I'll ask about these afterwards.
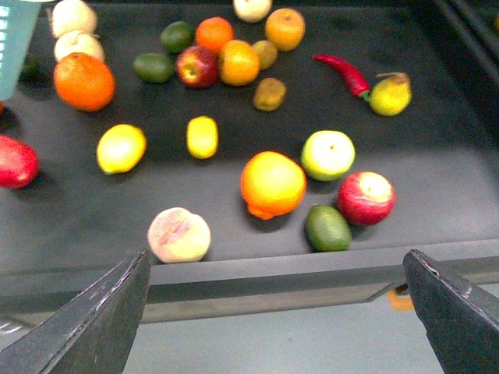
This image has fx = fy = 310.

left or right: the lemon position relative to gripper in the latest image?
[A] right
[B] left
B

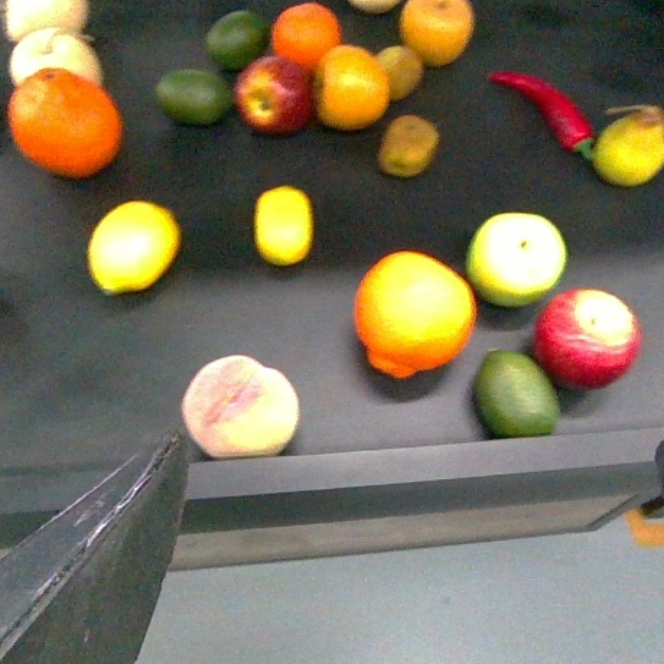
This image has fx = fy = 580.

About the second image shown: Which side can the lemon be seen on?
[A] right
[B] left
B

